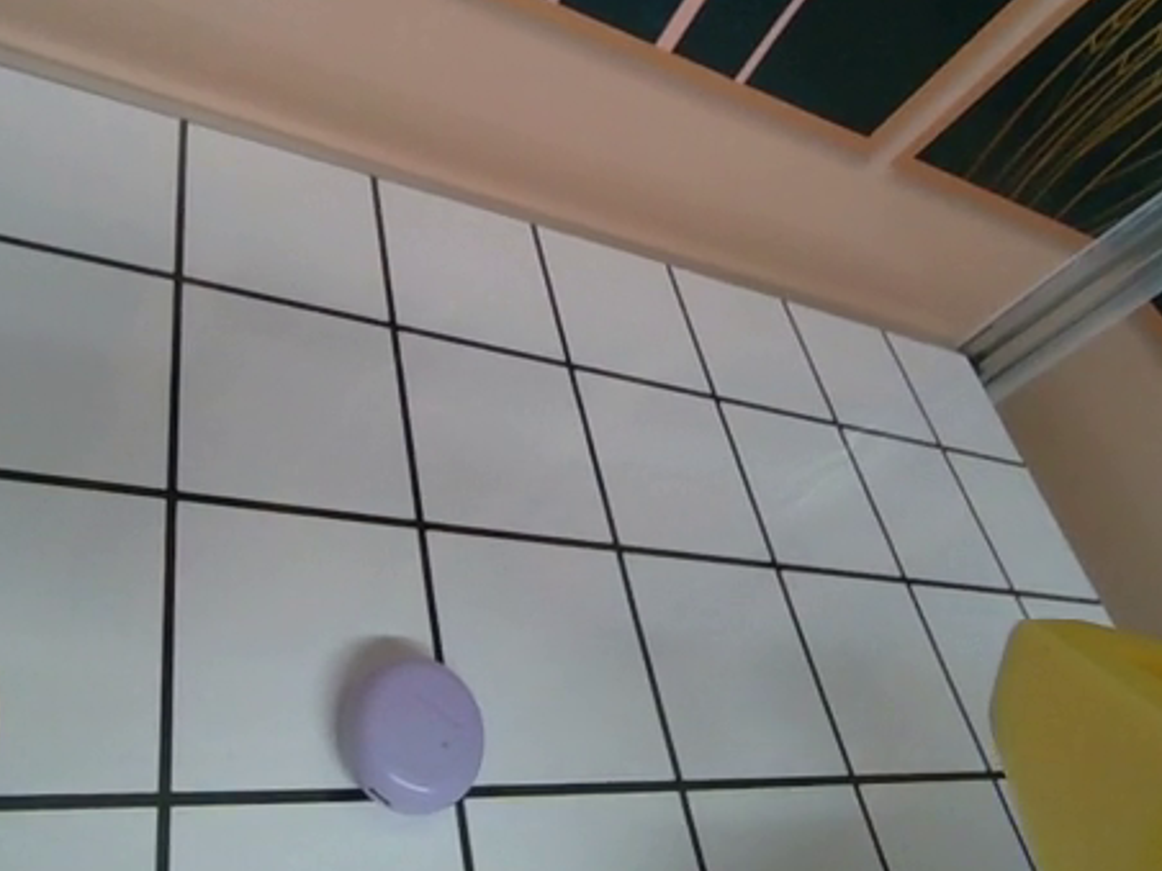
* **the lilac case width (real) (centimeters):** 4.6
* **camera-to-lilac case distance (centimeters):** 32.7
